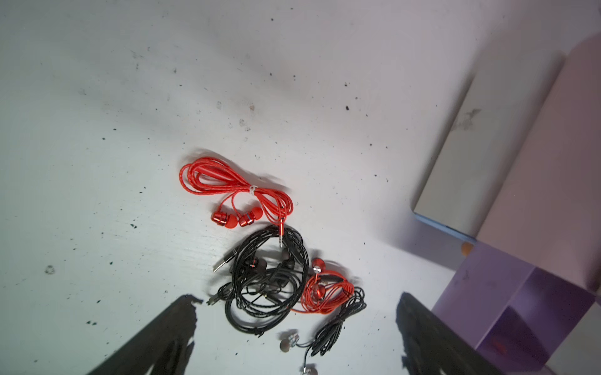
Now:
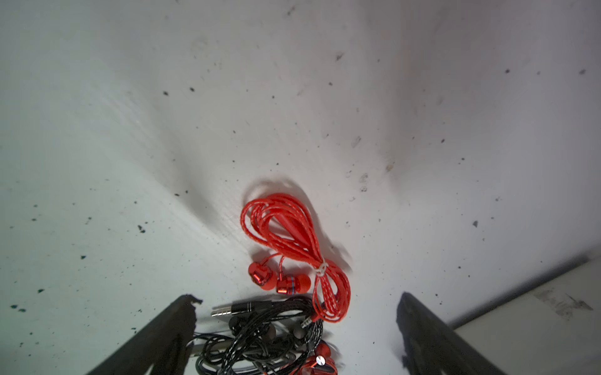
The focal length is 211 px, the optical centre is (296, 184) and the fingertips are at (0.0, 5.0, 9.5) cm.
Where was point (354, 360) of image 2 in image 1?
[361, 267]
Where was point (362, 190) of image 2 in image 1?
[247, 130]
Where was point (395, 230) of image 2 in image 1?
[294, 143]
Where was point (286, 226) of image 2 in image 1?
[212, 175]
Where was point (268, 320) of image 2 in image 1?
[250, 251]
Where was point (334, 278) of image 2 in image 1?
[268, 193]
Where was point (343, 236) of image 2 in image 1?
[261, 166]
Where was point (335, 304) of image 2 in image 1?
[277, 207]
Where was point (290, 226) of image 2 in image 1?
[214, 173]
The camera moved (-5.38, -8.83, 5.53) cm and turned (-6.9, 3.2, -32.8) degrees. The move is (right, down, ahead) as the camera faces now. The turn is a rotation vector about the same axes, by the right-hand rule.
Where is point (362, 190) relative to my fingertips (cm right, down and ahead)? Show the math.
Same point in image 1: (247, 130)
Lens distortion: small
Corrected for the turn = (247, 130) rotated by (6.9, -3.2, 32.8) degrees = (279, 80)
Shift in y = 80 - 190 = -110 px
Pixels from centre = 80 - 184 = -104 px
Depth = (focal length * move down - pixels from centre * move ahead) / shift = (211 * (-8.83) - (-104) * 5.53) / (-110) = (-1863.13 - (-575.12)) / (-110) = -1288.01 / (-110) = 11.7 cm
Right of the camera = (x - centre x) * depth / focal length = (362 - 296) * 11.7 / 211 = 3.7 cm
Down from the camera = (y - centre y) * depth / focal length = (190 - 184) * 11.7 / 211 = 0.3 cm
From the fingertips = (right, down, depth) - fingertips = (3.7, 0.3, 11.7) - (0.0, 5.0, 9.5) = (3.7, -4.7, 2.2) cm
Would closing now pinch that exact spot? no
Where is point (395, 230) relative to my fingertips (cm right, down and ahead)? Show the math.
Same point in image 1: (294, 143)
Lens distortion: small
Corrected for the turn = (294, 143) rotated by (6.9, -3.2, 32.8) degrees = (313, 120)
Shift in y = 120 - 230 = -110 px
Pixels from centre = 120 - 184 = -64 px
Depth = (focal length * move down - pixels from centre * move ahead) / shift = (211 * (-8.83) - (-64) * 5.53) / (-110) = (-1863.13 - (-353.92)) / (-110) = -1509.21 / (-110) = 13.7 cm
Right of the camera: about 6.5 cm
Down from the camera: about 2.8 cm
From the fingertips = (right, down, depth) - fingertips = (6.5, 2.8, 13.7) - (0.0, 5.0, 9.5) = (6.5, -2.2, 4.2) cm
Would closing now pinch that exact spot? no
